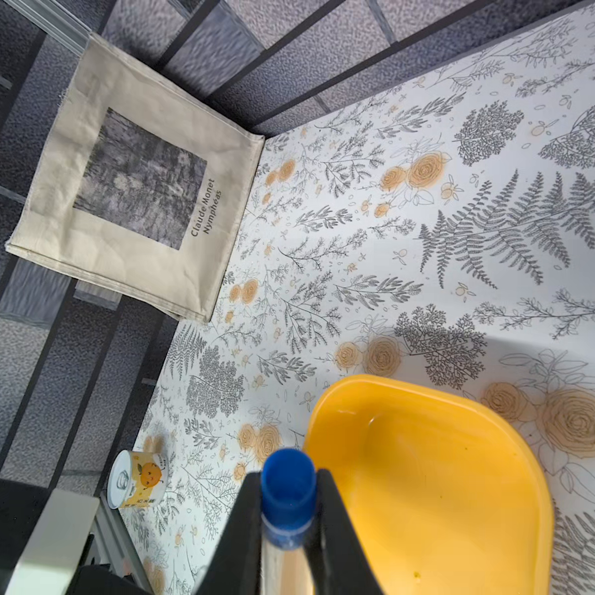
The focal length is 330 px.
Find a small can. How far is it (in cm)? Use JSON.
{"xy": [140, 475], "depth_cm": 49.1}
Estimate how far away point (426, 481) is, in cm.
26.0
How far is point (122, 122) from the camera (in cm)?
53.1
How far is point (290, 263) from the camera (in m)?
0.472
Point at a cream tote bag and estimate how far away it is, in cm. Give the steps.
Location: (138, 180)
Opposite edges: (105, 288), (182, 90)
Size in pixels = sqrt((182 - 105)^2 + (288 - 90)^2) = 212 px
Physical size ≈ 34.9 cm
Depth = focal length * physical size / size in pixels = 330 * 34.9 / 212 = 54.3 cm
